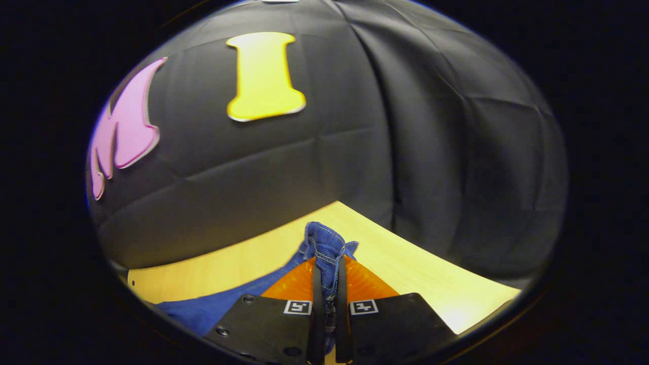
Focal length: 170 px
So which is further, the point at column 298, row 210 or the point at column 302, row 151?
the point at column 298, row 210
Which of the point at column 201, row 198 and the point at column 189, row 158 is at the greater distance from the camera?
the point at column 201, row 198
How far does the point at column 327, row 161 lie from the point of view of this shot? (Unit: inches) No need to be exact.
20in
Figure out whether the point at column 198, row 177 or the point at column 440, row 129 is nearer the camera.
the point at column 198, row 177
